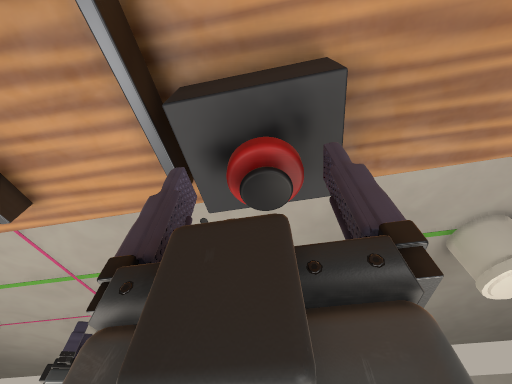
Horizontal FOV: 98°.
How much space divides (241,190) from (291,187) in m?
0.03

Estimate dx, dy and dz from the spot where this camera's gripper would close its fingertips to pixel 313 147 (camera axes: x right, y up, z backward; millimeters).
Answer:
(47, 22, -21)

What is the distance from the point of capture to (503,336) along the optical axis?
9.221 feet

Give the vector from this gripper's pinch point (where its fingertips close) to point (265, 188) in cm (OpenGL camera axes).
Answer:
(0.7, -1.2, 1.4)

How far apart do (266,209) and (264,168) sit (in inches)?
1.29

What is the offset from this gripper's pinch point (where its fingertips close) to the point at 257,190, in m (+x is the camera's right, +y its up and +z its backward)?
(0.002, -0.013, 0.013)

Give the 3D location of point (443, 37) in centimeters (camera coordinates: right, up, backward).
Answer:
(14.9, 12.3, -17.6)

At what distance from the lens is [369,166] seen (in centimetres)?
25.0

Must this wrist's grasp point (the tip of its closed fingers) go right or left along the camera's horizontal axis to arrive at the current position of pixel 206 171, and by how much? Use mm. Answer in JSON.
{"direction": "left", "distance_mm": 42}

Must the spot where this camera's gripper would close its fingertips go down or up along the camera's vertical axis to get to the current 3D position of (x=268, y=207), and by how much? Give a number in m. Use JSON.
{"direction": "down", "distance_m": 0.025}

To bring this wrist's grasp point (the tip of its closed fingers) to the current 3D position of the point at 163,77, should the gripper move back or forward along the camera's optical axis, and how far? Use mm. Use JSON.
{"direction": "forward", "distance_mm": 33}

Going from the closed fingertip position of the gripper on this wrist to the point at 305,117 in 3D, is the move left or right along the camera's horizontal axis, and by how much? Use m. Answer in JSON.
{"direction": "right", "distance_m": 0.037}

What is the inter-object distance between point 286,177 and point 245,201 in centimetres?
3.3

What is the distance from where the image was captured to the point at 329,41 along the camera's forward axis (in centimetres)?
17.7

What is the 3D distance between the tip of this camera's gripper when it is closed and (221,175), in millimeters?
48

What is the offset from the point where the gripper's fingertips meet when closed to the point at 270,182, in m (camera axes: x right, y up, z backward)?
(0.010, -0.008, 0.017)

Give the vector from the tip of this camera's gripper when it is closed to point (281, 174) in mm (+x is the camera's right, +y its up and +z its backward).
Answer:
(16, -3, 20)

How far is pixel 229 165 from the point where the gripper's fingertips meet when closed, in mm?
19

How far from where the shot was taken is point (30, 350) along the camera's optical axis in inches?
112.76

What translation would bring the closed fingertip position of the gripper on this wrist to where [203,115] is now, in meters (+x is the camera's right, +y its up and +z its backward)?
(-0.038, 0.042, -0.004)
